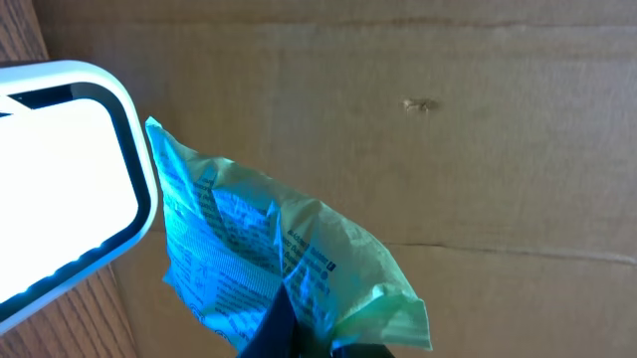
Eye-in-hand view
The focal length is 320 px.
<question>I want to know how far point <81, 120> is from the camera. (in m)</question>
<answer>About 0.122 metres.</answer>
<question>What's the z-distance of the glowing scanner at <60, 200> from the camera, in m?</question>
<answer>About 0.121 metres.</answer>
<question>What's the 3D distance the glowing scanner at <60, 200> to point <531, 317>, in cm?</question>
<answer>About 30.9 centimetres.</answer>
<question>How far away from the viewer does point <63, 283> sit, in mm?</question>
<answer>About 126 millimetres.</answer>
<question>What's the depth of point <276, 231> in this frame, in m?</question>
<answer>About 0.095 metres.</answer>
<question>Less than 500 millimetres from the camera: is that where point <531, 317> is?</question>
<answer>Yes.</answer>
